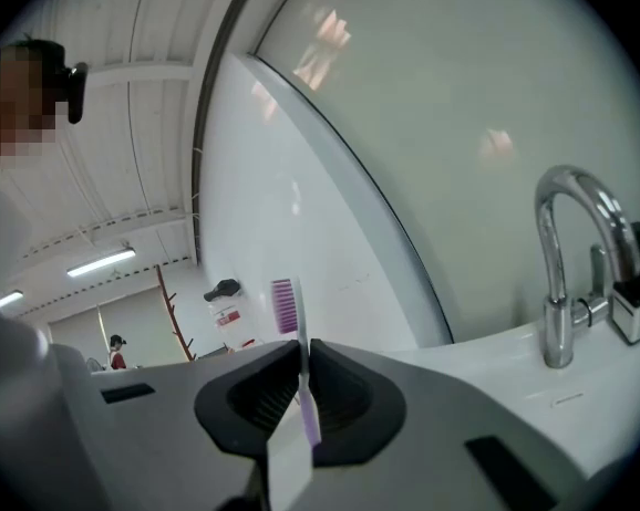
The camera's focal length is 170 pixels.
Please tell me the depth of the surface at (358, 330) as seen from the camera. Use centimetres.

43.2 centimetres

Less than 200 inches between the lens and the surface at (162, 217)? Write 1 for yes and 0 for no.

1

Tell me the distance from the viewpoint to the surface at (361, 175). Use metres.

0.450 metres

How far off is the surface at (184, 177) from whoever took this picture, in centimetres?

144.9 centimetres

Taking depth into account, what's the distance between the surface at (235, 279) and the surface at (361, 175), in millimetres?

1199 millimetres

